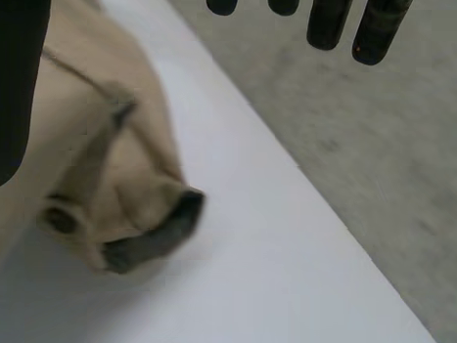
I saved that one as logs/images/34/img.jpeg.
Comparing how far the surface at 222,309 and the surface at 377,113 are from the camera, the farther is the surface at 377,113.
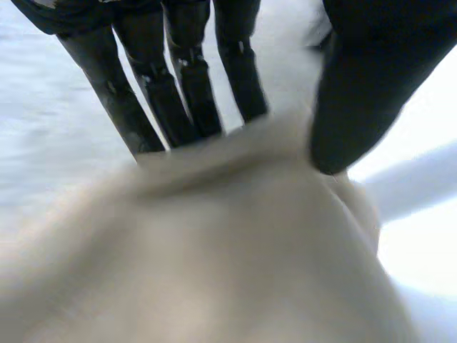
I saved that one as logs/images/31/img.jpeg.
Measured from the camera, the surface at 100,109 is 0.79 m away.
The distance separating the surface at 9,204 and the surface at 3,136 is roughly 0.17 m.
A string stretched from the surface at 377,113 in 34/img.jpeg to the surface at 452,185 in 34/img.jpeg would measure 0.16 m.
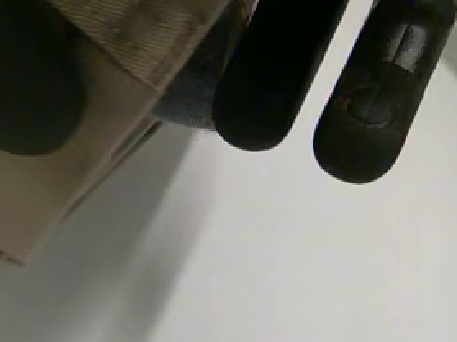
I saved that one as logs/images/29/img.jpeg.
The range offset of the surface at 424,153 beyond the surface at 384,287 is 0.15 m.
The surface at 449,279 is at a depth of 0.41 m.
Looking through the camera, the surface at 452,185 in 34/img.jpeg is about 0.64 m away.
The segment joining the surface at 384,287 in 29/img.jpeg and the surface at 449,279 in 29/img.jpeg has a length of 0.08 m.
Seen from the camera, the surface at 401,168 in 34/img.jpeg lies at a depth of 0.67 m.
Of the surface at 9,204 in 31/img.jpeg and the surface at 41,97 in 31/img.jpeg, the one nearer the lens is the surface at 9,204 in 31/img.jpeg.
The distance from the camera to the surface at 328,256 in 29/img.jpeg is 0.32 m.
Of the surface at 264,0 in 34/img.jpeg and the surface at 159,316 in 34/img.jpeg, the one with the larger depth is the surface at 264,0 in 34/img.jpeg.
